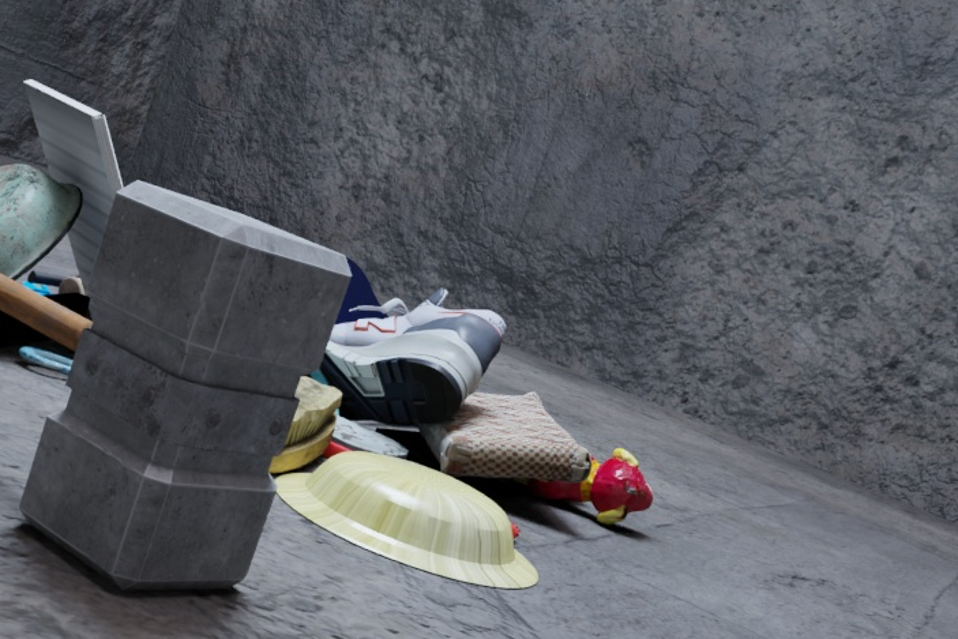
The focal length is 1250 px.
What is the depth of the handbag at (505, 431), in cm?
107.4
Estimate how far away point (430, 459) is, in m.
1.062
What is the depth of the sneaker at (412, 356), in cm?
110.5
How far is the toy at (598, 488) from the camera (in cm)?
112.8
